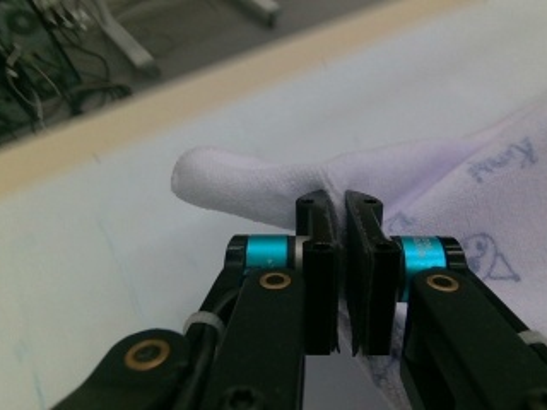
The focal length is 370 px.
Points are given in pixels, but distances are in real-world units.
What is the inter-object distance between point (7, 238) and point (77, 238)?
45 mm

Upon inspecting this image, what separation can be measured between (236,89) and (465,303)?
0.279 meters

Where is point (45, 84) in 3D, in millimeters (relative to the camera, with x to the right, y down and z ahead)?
(-797, -423, 1351)

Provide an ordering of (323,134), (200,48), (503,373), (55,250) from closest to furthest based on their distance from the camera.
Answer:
(503,373) → (55,250) → (323,134) → (200,48)

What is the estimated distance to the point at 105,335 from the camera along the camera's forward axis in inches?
7.74

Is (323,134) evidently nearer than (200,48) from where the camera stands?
Yes

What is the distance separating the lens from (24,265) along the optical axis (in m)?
0.228

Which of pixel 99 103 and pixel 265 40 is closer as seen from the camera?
pixel 99 103

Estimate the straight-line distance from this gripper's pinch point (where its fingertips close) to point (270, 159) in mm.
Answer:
151

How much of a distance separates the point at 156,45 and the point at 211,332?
1.690m

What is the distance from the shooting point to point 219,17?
1635 mm

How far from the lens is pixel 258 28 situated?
156.0 cm

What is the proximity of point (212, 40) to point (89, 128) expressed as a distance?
1384 mm

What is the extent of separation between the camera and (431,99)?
27.9cm

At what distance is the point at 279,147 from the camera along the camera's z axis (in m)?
0.264

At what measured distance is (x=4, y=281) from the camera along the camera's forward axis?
0.732ft

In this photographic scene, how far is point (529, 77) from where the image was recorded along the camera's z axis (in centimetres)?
28.5

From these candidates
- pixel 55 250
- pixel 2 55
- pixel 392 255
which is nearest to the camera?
pixel 392 255

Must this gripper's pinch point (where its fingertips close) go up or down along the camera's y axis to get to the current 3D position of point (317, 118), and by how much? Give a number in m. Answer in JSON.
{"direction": "up", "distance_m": 0.072}

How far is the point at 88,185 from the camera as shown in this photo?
10.27 inches

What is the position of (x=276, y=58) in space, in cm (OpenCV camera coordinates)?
(0.3, -13.0, 33.0)

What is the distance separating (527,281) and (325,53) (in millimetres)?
246

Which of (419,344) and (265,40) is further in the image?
(265,40)

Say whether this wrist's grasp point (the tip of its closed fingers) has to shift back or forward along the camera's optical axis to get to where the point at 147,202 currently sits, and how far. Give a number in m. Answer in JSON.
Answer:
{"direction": "forward", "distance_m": 0.134}

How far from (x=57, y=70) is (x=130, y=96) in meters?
0.280

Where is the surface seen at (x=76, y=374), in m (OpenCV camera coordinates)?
(-0.096, 0.083, 0.187)

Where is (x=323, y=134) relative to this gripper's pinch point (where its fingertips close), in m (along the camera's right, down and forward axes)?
(0.019, -0.059, 0.155)
